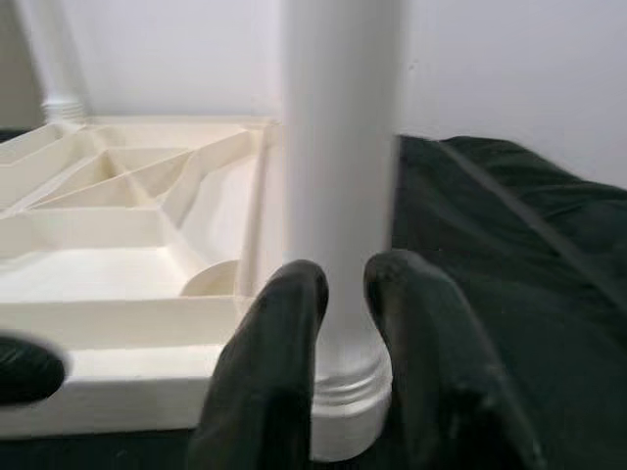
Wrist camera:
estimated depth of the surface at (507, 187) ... 46.3 cm
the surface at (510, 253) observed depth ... 32.2 cm
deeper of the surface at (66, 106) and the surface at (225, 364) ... the surface at (66, 106)
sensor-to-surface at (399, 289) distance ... 7.9 cm
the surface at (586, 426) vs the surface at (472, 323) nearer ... the surface at (472, 323)
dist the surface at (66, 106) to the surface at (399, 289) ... 62.8 cm
